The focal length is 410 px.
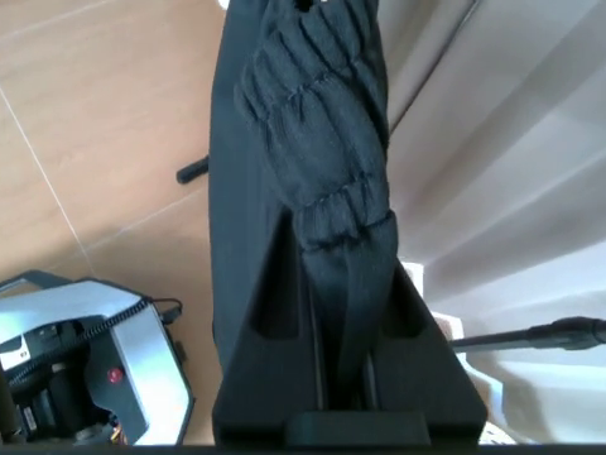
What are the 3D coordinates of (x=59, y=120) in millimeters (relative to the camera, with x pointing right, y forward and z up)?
(-774, 1263, 339)

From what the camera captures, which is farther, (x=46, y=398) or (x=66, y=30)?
(x=66, y=30)

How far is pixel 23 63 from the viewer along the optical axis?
128.8cm

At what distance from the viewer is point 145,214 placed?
4.036 ft

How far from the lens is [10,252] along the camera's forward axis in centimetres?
110.8

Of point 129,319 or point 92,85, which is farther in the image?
point 92,85

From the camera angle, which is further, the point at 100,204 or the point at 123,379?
the point at 100,204

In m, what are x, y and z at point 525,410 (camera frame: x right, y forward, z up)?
(0.602, 1.109, -0.494)

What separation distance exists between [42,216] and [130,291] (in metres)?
0.447

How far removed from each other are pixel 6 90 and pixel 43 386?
3.143 ft

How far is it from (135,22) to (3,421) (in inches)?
58.17

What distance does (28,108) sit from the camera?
1.245 meters

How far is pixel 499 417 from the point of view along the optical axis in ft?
4.006

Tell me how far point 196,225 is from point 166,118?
392 mm

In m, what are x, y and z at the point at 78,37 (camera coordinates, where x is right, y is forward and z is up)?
(-0.776, 1.373, 0.658)

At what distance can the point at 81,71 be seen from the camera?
133.4 cm

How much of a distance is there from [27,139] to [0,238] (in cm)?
31.7

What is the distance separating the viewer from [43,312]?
0.881 m

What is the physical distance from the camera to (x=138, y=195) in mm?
1244

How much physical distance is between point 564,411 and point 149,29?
5.588 ft

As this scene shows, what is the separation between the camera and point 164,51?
4.665ft
